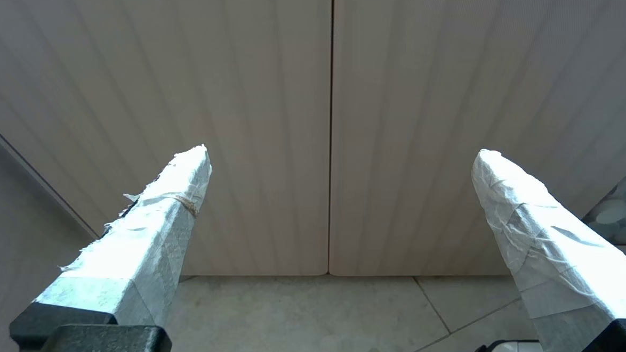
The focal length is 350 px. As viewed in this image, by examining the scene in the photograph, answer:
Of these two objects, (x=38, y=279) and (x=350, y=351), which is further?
(x=350, y=351)

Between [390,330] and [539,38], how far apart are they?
60.5 centimetres

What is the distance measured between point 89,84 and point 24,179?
0.28 meters

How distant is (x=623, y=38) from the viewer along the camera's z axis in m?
0.34

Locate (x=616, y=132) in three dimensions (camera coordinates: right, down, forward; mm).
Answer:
(379, -55, 434)

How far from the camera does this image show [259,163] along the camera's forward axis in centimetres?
48.2

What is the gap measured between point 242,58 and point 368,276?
609 millimetres

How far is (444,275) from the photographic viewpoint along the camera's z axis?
75.5 cm

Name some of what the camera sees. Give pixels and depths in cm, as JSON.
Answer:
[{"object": "tiled floor", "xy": [302, 314], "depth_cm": 75.4}, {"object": "closed ribbed doors", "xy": [425, 117], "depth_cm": 41.8}]

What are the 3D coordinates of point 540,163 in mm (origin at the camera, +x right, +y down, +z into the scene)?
(312, -17, 478)

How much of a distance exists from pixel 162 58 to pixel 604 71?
465 millimetres

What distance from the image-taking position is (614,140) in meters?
0.45

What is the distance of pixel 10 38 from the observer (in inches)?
13.89

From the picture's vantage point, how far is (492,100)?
1.304 ft

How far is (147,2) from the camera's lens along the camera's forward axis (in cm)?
32.1

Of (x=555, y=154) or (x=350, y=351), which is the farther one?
(x=350, y=351)

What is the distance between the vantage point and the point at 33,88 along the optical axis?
39.7 centimetres
